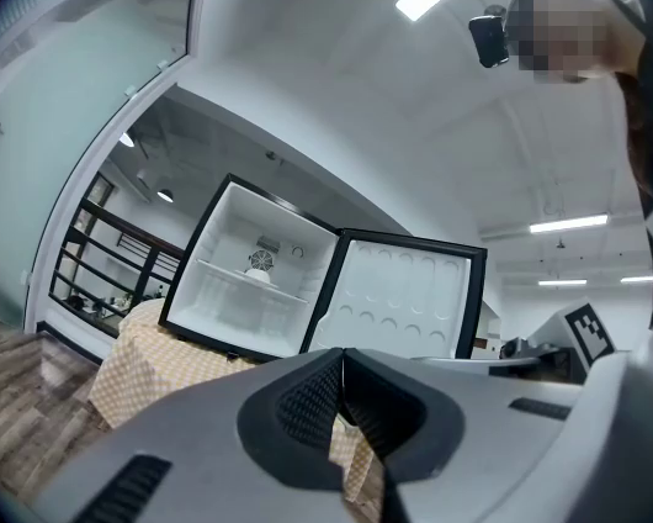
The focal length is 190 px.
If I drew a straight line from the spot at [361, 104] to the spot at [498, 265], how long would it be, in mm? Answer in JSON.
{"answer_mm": 5244}
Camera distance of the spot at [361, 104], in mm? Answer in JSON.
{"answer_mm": 1955}
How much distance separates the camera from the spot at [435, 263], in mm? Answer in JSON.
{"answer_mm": 439}
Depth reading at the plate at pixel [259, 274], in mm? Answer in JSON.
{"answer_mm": 573}
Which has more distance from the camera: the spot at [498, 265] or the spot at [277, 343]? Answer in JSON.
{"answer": "spot at [498, 265]"}
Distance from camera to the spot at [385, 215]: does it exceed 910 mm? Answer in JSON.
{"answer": true}
